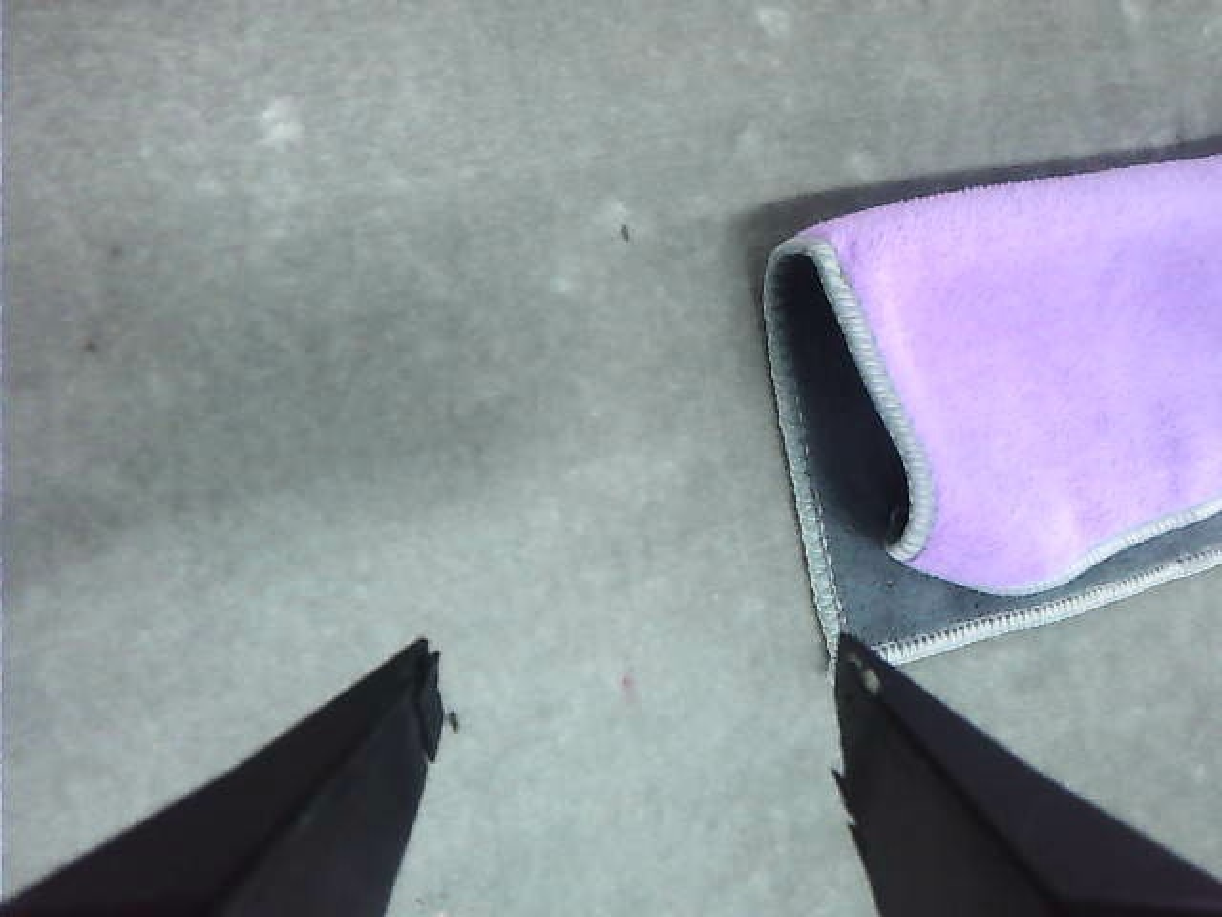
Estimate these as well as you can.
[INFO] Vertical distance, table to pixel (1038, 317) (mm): 21
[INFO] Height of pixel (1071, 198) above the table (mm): 26
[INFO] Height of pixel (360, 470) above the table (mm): 0
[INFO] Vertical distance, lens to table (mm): 207
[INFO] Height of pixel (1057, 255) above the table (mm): 26
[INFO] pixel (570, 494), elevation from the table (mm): 0
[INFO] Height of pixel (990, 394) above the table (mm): 20
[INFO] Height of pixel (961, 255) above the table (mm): 28
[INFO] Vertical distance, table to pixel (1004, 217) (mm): 28
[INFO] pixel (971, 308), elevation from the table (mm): 26
